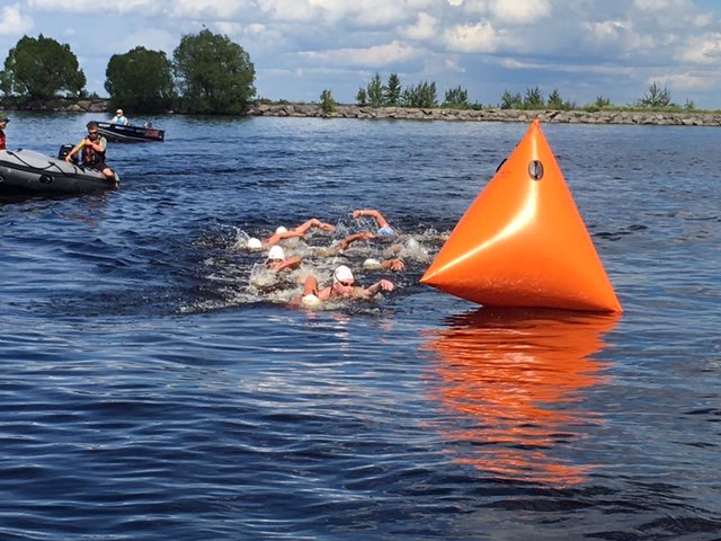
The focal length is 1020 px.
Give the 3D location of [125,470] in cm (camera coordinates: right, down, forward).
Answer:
(-148, 126, 646)

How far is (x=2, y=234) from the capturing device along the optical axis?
17766mm

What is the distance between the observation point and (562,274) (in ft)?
35.3

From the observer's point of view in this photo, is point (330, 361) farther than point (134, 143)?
No

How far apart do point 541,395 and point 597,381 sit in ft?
2.55

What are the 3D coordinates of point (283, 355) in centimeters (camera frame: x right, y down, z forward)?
(-74, 81, 974)

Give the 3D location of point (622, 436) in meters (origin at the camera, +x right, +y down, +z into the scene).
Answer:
(1.88, 1.19, 7.34)

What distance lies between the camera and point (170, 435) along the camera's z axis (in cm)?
719

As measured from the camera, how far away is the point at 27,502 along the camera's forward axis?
19.3 ft

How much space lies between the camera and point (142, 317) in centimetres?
1145

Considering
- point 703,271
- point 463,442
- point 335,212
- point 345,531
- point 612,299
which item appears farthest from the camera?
point 335,212

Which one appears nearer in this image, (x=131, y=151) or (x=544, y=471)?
(x=544, y=471)

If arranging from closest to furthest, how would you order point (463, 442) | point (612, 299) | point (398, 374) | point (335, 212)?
point (463, 442) < point (398, 374) < point (612, 299) < point (335, 212)

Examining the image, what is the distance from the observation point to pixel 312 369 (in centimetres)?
923

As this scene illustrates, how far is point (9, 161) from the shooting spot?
70.3ft

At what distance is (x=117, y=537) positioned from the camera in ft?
17.8

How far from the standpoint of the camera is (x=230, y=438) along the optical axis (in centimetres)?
711

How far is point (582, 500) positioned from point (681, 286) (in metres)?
8.48

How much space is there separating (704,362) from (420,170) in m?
23.5

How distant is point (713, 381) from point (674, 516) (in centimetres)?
342

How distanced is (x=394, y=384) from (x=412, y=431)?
140cm

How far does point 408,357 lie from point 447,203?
14.3 metres
